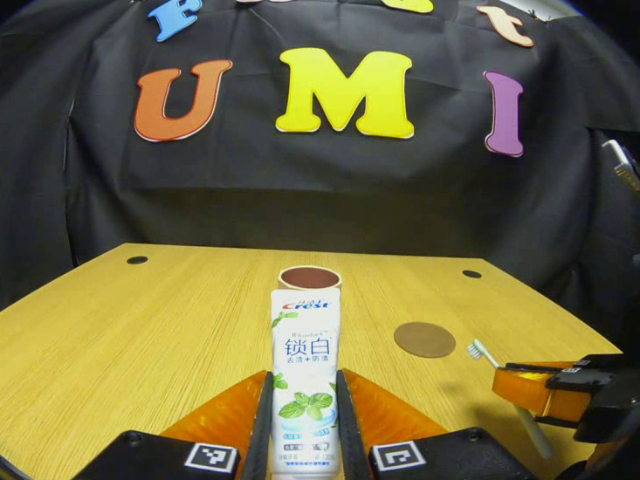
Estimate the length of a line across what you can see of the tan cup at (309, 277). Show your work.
Actual size ≈ 7.1 cm
Edge pixels: (278, 277), (340, 277)
Size in the image = 340 - 278 = 62 px
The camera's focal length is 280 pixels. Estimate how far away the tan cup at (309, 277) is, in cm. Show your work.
Depth = focal length * actual size / size in the image = 280 * 7.1 / 62 = 32.1 cm
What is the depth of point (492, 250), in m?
0.684
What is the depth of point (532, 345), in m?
0.302
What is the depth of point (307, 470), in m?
0.091
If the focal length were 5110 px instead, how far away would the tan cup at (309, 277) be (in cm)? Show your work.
Depth = focal length * actual size / size in the image = 5110 * 7.1 / 62 = 585.2 cm
